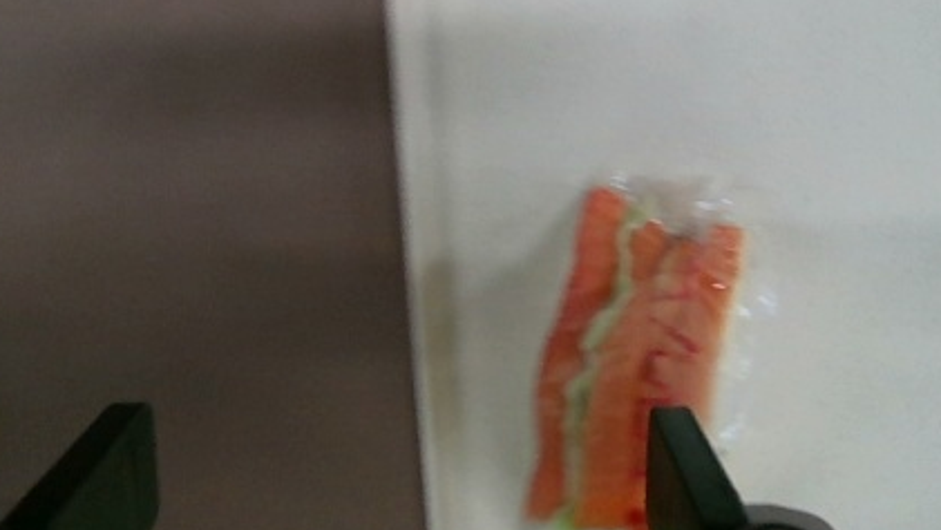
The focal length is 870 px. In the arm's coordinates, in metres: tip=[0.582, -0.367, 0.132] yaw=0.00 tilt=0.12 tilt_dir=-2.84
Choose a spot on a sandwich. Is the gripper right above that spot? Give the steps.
Sandwich: at (635, 379)
Spot straight below the gripper: (478, 222)
Gap right in the image ~ 0.048 m
Gap up in the image ~ -0.023 m
Image right, in the arm's axes = (cos(yaw), sin(yaw)) = (cos(0.00), sin(0.00)) = (1.000, 0.000)
Image up, in the arm's axes = (-sin(yaw), cos(yaw)) = (0.000, 1.000)
Move = gap right * image right + gap up * image up = 0.048 * (1.000, 0.000) + (-0.023) * (0.000, 1.000) = (0.048, -0.023) m
Goal = tip + move = (0.582, -0.367) + (0.048, -0.023) = (0.630, -0.390) m
Distance to move = sqrt(0.048**2 + (-0.023)**2) = 0.053 m
Lined up (within 0.02 m)? 0.053 >= 0.02, so no
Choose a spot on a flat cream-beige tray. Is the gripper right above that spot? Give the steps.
Flat cream-beige tray: at (915, 41)
Spot straight below the gripper: (478, 222)
Gap right in the image ~ 0.134 m
Gap up in the image ~ 0.060 m
Image right, in the arm's axes = (cos(yaw), sin(yaw)) = (cos(0.00), sin(0.00)) = (1.000, 0.000)
Image up, in the arm's axes = (-sin(yaw), cos(yaw)) = (0.000, 1.000)
Move = gap right * image right + gap up * image up = 0.134 * (1.000, 0.000) + 0.060 * (0.000, 1.000) = (0.134, 0.060) m
Goal = tip + move = (0.582, -0.367) + (0.134, 0.060) = (0.716, -0.307) m
Distance to move = sqrt(0.134**2 + 0.060**2) = 0.147 m
Lined up (within 0.02 m)? 0.147 >= 0.02, so no
